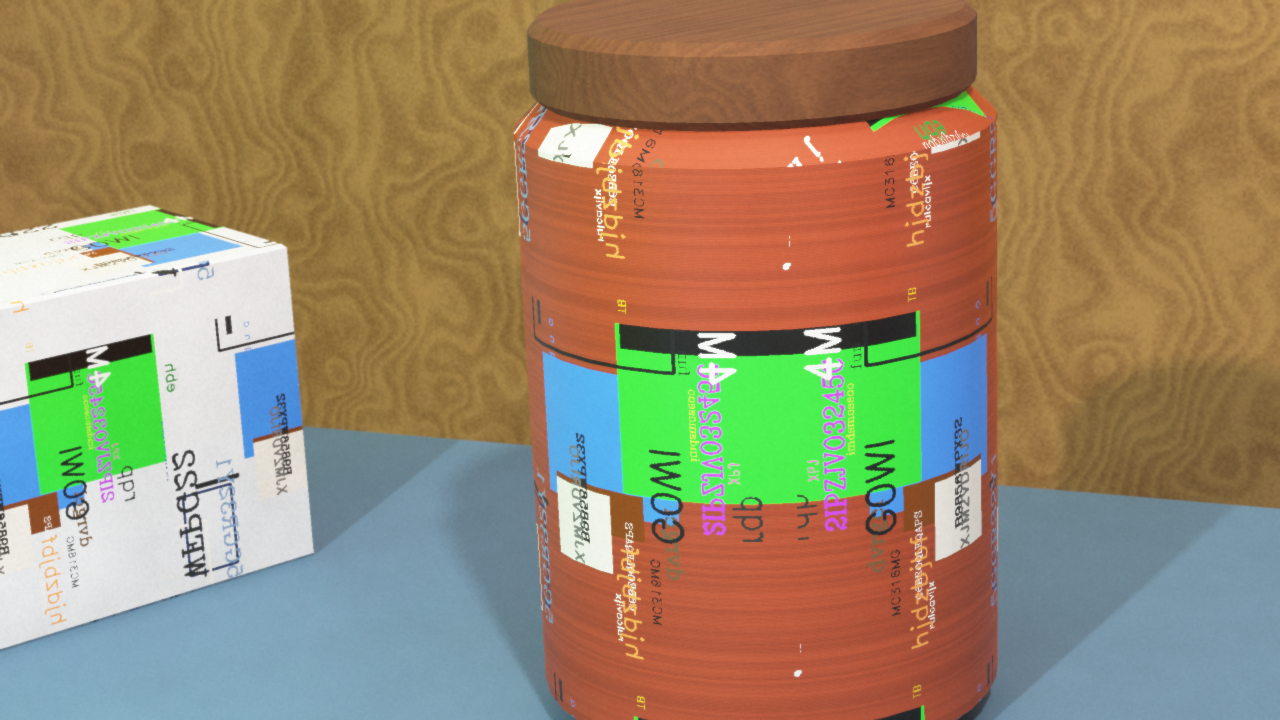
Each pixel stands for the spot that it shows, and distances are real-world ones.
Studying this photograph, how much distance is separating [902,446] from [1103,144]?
1.199 ft

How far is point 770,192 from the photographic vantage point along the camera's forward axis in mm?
396

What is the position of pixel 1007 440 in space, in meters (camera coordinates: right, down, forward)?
(0.122, 0.027, 0.796)

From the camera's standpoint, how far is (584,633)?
1.432 feet

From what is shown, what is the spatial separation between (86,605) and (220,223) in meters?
0.387

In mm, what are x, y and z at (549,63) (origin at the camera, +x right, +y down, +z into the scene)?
(-16, -51, 415)

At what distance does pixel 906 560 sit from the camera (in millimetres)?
421

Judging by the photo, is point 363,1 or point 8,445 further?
point 363,1

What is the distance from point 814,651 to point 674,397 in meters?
0.052

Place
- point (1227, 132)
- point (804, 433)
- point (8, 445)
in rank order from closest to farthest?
1. point (804, 433)
2. point (8, 445)
3. point (1227, 132)

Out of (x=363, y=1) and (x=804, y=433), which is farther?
(x=363, y=1)

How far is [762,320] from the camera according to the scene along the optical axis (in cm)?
40.2

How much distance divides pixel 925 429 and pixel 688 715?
0.066 metres

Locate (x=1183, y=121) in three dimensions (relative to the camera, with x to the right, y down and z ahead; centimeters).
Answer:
(16.9, -7.4, 74.5)

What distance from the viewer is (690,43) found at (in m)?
0.396

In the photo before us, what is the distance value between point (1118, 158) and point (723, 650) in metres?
0.380

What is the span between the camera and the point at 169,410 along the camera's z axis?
1.700 ft

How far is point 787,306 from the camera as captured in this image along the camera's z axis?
401mm

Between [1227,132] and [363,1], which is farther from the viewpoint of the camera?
[363,1]

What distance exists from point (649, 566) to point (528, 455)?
0.194m

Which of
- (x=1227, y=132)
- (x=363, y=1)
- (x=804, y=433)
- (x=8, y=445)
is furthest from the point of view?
(x=363, y=1)

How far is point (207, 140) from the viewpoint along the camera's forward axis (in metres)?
0.877

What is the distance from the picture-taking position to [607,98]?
404mm
